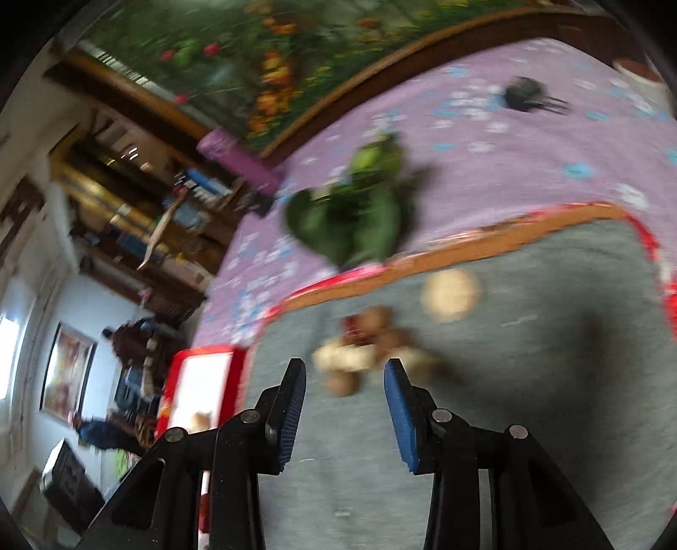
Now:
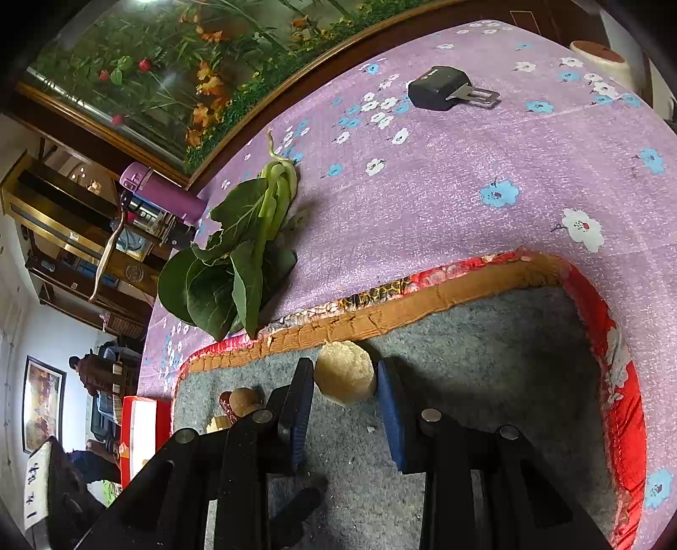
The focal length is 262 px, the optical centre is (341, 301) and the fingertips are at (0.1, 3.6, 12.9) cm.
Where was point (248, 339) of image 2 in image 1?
[375, 267]
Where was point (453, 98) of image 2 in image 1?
[533, 103]
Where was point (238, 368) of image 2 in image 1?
[359, 296]
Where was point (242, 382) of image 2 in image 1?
[364, 308]
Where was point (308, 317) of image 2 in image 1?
[443, 243]
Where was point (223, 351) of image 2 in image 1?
[338, 284]
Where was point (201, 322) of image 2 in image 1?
[324, 251]
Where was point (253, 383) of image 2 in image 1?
[379, 306]
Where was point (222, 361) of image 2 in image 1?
[337, 292]
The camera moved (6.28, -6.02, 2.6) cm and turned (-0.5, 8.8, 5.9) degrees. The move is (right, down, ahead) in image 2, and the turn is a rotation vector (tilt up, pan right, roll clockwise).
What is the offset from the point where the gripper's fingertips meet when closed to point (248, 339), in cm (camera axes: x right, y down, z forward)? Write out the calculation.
In image 1: (375, 267)
Lens distortion: small
With the camera's turn undone = (375, 267) rotated by (0.5, -8.8, -5.9) degrees = (331, 264)
Shift in x = 331 - 248 = 83 px
Pixels from centre = 331 - 341 = -10 px
Depth = (focal length · move right - pixels from centre · move ahead) / shift = (262 · 6.28 - (-10) · 2.6) / 83 = (1645.36 - (-26)) / 83 = 1671.36 / 83 = 20.1 cm
Right of the camera ≈ -7.5 cm
Down from the camera ≈ 3.1 cm
Offset = (right, down, depth) - fingertips = (-7.5, 3.1, 20.1) - (0.1, 3.6, 12.9) = (-7.6, -0.5, 7.2) cm
Is that point where the fingertips would close? no
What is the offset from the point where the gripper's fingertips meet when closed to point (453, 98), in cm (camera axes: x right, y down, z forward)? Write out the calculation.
In image 1: (533, 103)
Lens distortion: too large to triangulate
Depth by eye ≈ 15.9 cm
Right of the camera ≈ 9.7 cm
Down from the camera ≈ -17.5 cm
Offset = (right, down, depth) - fingertips = (9.7, -17.5, 15.9) - (0.1, 3.6, 12.9) = (9.6, -21.1, 3.0) cm
Is that point where the fingertips would close? no
